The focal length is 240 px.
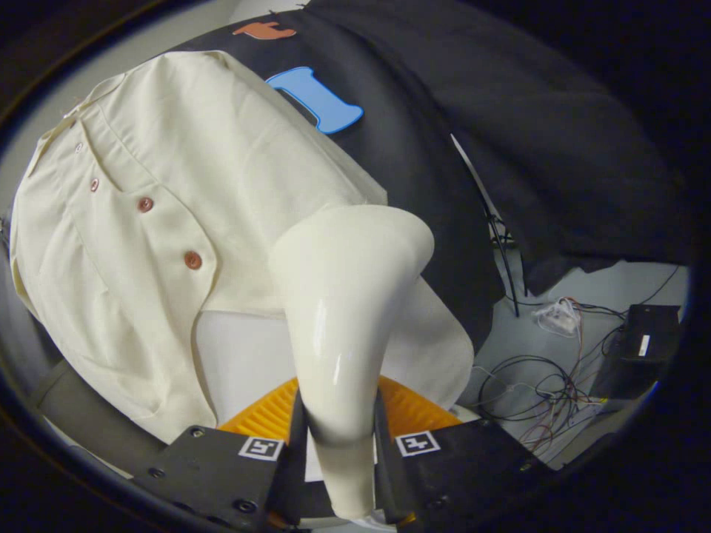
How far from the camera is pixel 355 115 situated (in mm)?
541

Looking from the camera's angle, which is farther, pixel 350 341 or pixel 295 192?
pixel 295 192

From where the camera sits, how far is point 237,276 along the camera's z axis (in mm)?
172

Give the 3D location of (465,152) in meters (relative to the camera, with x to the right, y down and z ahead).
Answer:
(0.377, -0.445, 0.674)

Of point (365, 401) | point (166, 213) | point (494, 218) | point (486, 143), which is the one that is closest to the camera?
point (365, 401)

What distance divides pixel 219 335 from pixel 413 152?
2.148 ft

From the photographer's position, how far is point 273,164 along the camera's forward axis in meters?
0.17

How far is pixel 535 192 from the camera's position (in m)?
0.67

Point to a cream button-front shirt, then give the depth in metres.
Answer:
[158,207], 0.148 metres

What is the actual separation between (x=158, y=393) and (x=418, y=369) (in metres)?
0.26

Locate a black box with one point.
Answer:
(646,340)

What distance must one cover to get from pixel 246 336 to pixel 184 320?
0.06m

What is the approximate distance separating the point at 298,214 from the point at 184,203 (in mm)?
99

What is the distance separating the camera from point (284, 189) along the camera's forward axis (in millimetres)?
170

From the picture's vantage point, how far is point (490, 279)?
887 mm

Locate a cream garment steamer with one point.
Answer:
(343, 311)

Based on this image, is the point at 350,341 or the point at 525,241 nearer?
the point at 350,341

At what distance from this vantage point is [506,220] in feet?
2.62

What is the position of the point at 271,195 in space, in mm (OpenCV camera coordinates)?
(-62, -62, 167)

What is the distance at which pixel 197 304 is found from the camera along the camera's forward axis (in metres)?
0.17
